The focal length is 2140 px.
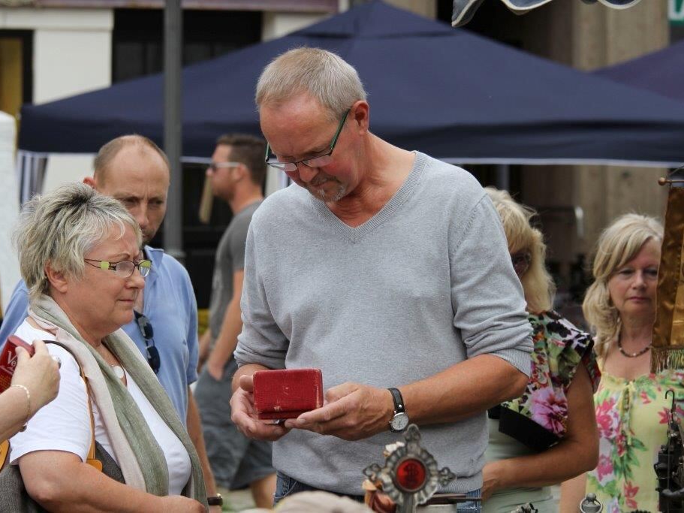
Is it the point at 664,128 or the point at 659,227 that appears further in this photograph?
the point at 664,128

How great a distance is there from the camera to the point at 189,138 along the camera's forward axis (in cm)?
1201

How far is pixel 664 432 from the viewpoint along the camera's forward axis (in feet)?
22.5

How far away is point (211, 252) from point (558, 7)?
4599mm

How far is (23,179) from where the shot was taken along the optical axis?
12761mm

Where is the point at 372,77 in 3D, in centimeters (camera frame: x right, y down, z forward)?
(17, -101, 1213)

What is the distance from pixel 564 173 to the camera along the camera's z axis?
2122cm

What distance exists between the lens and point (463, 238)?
16.0ft

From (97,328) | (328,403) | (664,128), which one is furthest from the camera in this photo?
(664,128)

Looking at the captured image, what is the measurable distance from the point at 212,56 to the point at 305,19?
971mm

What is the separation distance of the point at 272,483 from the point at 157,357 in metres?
4.77

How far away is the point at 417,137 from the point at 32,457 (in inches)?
261

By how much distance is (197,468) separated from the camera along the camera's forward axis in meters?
5.66

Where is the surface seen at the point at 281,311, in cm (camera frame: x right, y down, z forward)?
(-15, 13, 517)

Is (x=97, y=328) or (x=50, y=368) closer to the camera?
(x=50, y=368)

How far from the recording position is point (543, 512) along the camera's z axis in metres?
6.36

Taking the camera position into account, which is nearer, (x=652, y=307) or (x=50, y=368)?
(x=50, y=368)

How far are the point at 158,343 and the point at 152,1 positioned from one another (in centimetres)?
1356

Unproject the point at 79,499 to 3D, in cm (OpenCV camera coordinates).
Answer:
(-59, 55, 479)

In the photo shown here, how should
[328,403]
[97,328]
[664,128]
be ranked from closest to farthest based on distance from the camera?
1. [328,403]
2. [97,328]
3. [664,128]

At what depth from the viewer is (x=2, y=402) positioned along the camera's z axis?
4.40 meters

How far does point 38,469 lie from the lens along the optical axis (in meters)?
4.75

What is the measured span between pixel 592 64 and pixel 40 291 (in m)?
16.1
